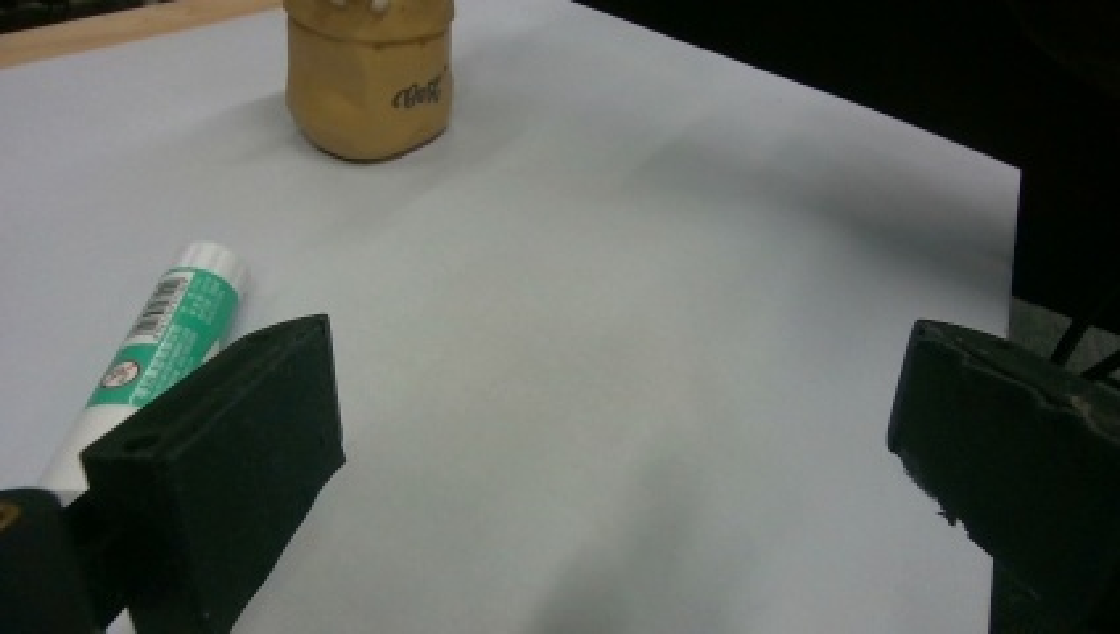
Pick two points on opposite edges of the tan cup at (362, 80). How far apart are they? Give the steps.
True size ≈ 7.7 cm
Opposite edges: (289, 80), (450, 80)
Size in pixels = 450 − 289 = 161 px
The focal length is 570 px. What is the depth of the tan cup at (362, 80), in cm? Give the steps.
Depth = focal length × true size ÷ size in pixels = 570 × 7.7 ÷ 161 = 27.3 cm
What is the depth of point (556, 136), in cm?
33.6
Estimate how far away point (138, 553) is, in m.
0.06
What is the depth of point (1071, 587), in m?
0.06
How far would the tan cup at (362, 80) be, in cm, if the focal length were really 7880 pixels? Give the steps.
Depth = focal length × true size ÷ size in pixels = 7880 × 7.7 ÷ 161 = 376.9 cm
